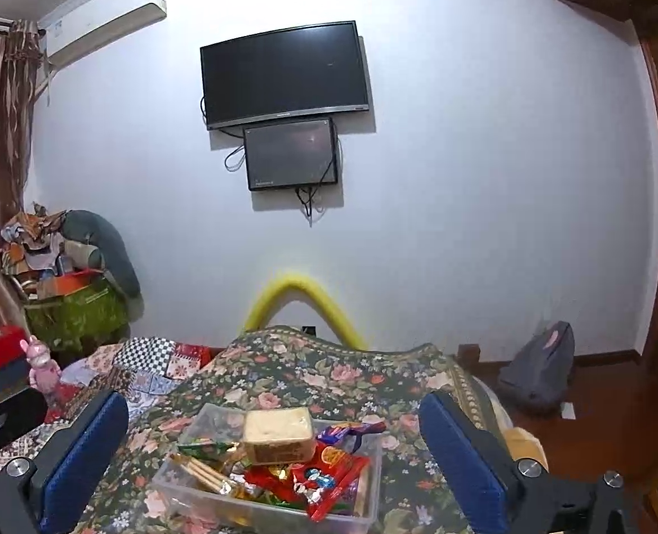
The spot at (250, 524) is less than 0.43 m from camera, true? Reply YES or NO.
YES.

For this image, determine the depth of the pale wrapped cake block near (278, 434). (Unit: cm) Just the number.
33.6

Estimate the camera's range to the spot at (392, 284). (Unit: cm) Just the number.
158.7

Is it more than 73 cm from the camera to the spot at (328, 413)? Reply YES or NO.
NO.

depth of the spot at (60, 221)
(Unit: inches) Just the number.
59.2

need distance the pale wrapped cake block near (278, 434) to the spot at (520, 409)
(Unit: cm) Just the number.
137.2

